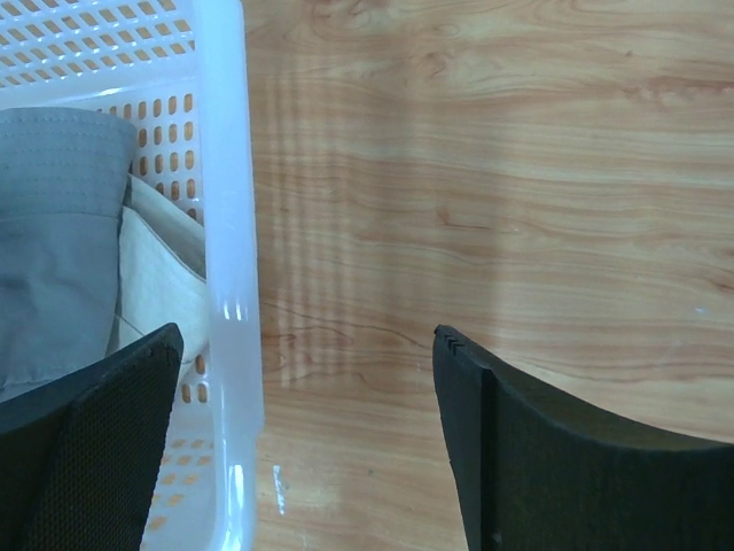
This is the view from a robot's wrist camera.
Operator: Which lies at a shorter distance from the camera: the surface at x=341, y=260 or the surface at x=567, y=455?
Robot: The surface at x=567, y=455 is nearer.
Operator: What's the z-distance of the surface at x=149, y=371 from the camera?
Robot: The depth is 11.5 cm.
Operator: Tell me the distance from the viewpoint to the surface at x=582, y=249.
Robot: Its depth is about 23.6 cm.
